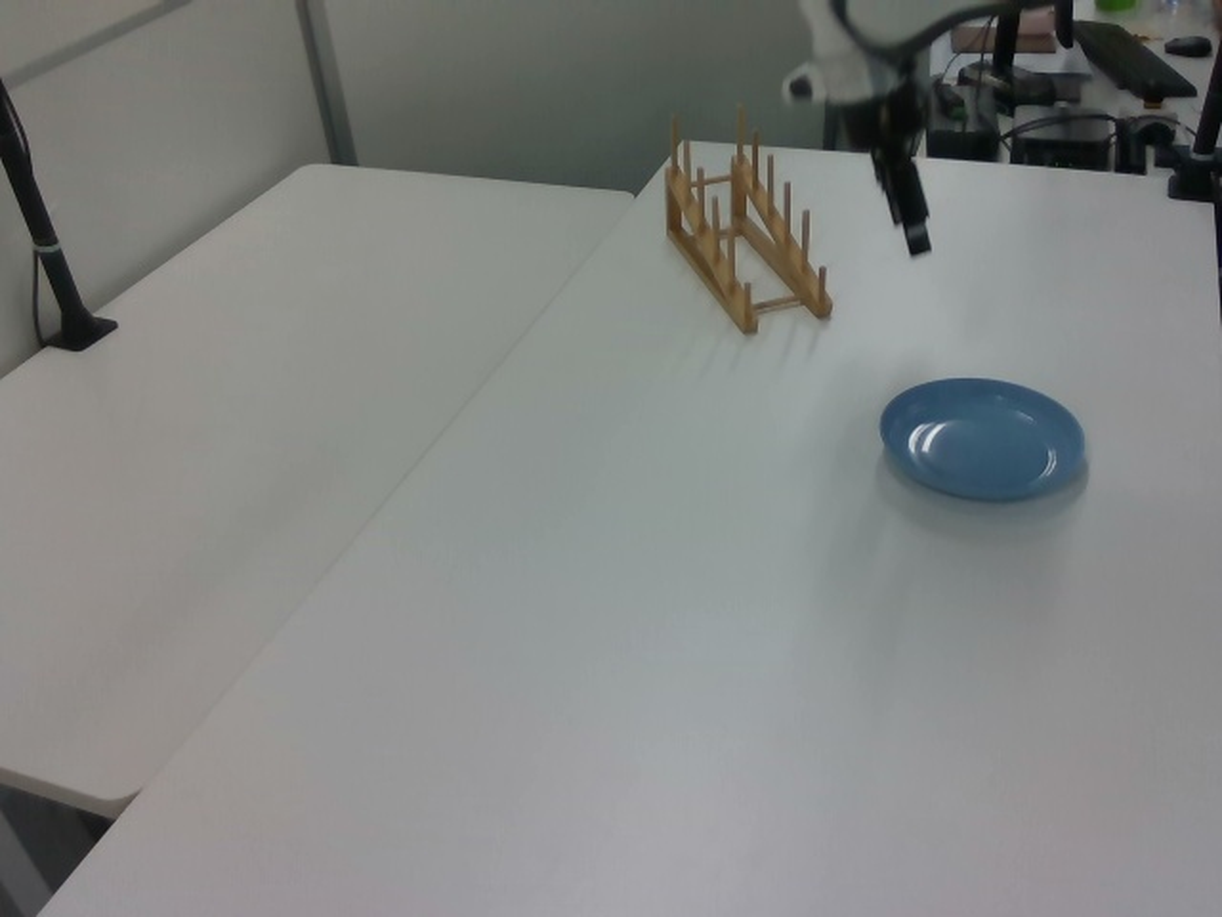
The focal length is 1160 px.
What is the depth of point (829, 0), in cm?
105.3
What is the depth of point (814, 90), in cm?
113.9
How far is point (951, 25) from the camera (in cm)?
94.2
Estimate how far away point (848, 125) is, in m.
1.13
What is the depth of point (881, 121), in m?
1.11
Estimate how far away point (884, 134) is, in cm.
111.7
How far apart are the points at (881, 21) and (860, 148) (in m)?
0.20
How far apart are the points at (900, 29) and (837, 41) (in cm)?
13.3
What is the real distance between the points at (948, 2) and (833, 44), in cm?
16.7
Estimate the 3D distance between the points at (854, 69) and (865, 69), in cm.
1.0
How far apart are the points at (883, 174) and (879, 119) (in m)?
0.06
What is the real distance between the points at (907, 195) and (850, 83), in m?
0.12
